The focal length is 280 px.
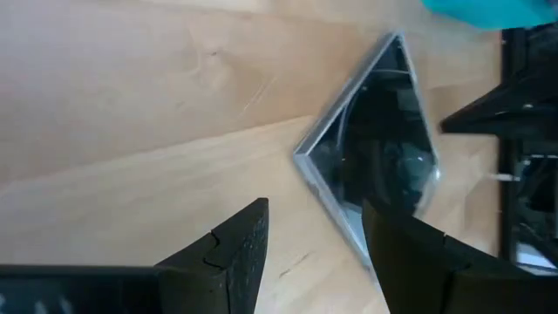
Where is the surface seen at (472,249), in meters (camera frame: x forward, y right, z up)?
(0.065, 0.044, -0.021)

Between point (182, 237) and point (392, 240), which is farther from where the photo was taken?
point (182, 237)

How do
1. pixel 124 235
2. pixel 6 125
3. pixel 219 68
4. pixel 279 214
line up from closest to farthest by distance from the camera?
pixel 6 125 < pixel 124 235 < pixel 219 68 < pixel 279 214

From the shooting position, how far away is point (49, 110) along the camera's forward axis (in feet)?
0.257

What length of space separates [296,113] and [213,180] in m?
0.056

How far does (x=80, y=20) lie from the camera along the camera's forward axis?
82 mm

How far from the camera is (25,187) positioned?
0.248ft

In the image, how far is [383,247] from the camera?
8.5 cm

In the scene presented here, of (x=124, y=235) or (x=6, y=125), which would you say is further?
(x=124, y=235)

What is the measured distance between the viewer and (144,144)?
0.096 meters

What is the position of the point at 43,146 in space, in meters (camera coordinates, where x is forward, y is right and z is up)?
(0.078, -0.066, 0.004)

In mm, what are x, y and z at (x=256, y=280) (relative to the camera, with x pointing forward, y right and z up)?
(88, -8, -37)

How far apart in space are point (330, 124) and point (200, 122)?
7.7 cm

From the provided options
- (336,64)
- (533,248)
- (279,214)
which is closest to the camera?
(279,214)

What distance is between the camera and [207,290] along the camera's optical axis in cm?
5.1

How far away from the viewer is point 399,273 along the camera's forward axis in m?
0.075

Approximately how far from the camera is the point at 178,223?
106 mm

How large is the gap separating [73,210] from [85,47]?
1.91 inches

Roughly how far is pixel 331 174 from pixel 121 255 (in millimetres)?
107

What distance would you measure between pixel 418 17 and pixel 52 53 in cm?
26.1

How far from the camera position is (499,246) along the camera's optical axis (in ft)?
1.702

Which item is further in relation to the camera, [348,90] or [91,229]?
[348,90]
